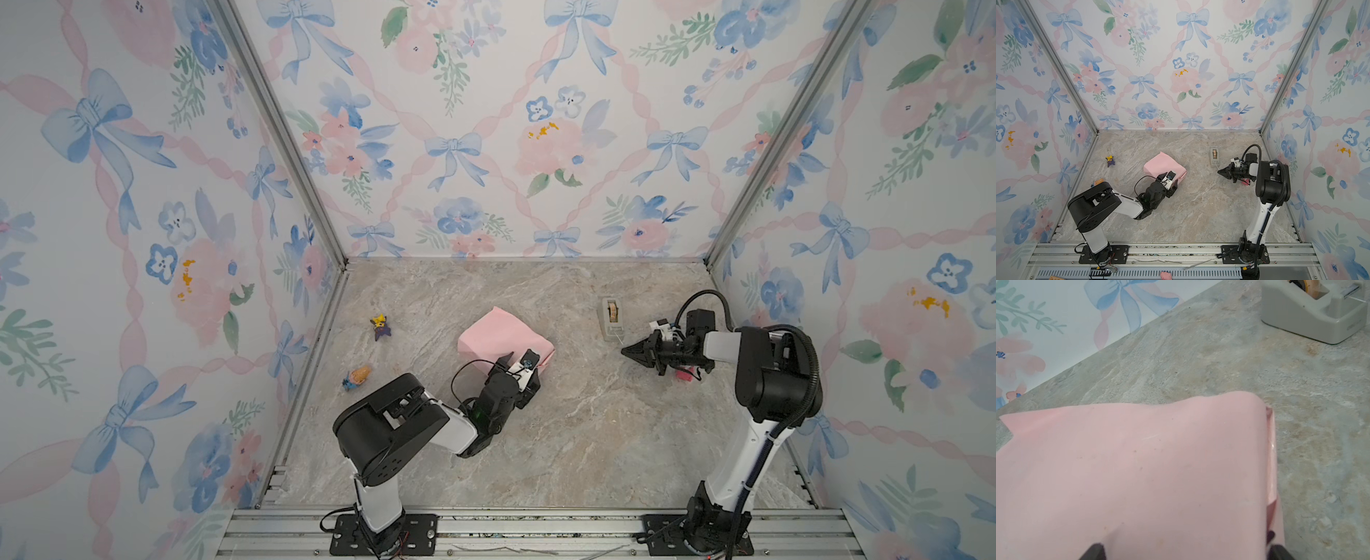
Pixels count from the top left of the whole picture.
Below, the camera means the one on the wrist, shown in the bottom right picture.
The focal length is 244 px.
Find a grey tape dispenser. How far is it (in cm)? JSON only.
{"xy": [1314, 307], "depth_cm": 26.9}
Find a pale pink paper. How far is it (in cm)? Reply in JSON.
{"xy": [1129, 476], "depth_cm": 12.4}
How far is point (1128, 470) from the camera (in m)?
0.127
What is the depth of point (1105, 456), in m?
0.140
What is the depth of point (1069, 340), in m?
0.444
